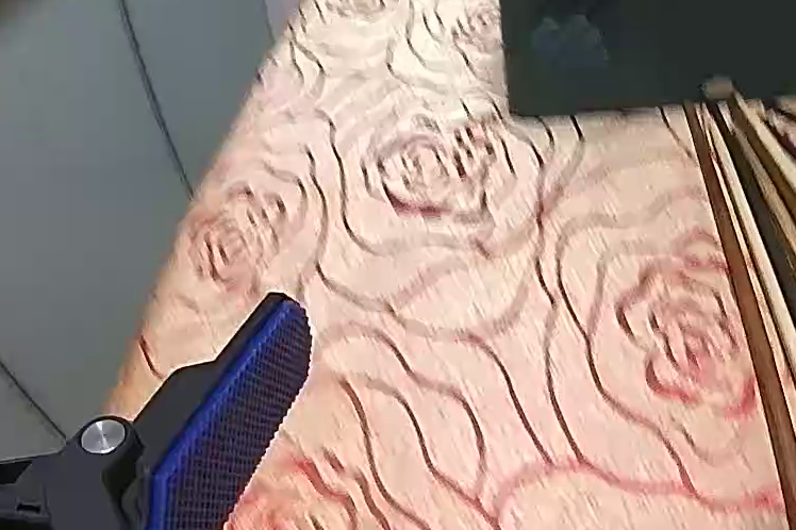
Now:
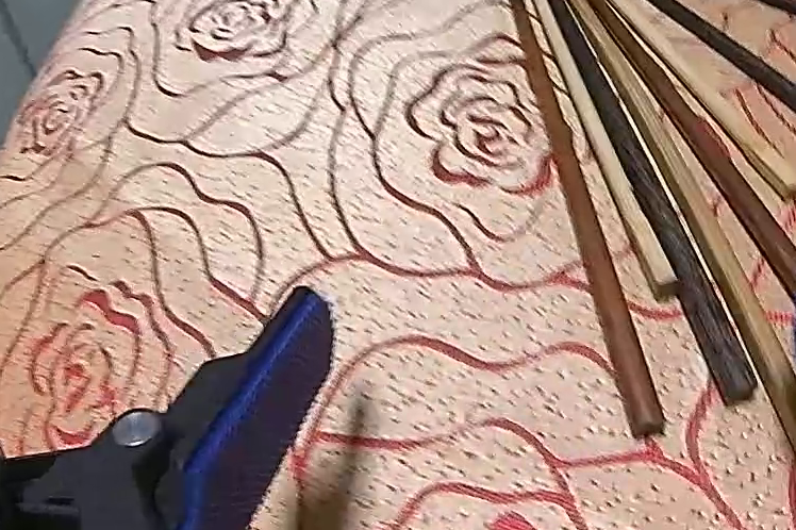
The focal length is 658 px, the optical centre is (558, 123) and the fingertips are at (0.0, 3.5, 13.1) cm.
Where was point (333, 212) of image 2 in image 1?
[553, 414]
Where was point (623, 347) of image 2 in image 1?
out of view
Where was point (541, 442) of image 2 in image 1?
out of view
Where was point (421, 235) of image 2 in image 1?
[639, 449]
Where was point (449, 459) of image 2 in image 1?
out of view
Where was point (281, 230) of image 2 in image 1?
[501, 426]
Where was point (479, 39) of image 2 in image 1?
[681, 235]
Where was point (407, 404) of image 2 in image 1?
out of view
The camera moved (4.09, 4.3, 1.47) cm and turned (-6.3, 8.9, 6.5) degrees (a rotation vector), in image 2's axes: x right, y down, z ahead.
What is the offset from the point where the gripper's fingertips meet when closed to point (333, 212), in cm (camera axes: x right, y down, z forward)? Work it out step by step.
Same point in image 1: (553, 414)
Lens distortion: too large to triangulate
Depth by eye ≈ 17.5 cm
Right of the camera ≈ -6.3 cm
Down from the camera ≈ 2.5 cm
Offset = (right, down, depth) − fingertips = (-6.3, 2.5, 17.5) − (0.0, 3.5, 13.1) = (-6.3, -1.0, 4.4) cm
Between the fingers? no
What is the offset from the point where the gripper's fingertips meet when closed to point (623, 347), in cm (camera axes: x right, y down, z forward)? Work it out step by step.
Same point in image 1: out of view, so can't triangulate
Depth by eye ≈ 13.7 cm
Right of the camera ≈ 1.4 cm
Down from the camera ≈ 4.9 cm
Offset = (right, down, depth) − fingertips = (1.4, 4.9, 13.7) − (0.0, 3.5, 13.1) = (1.4, 1.4, 0.6) cm
Between the fingers? maybe
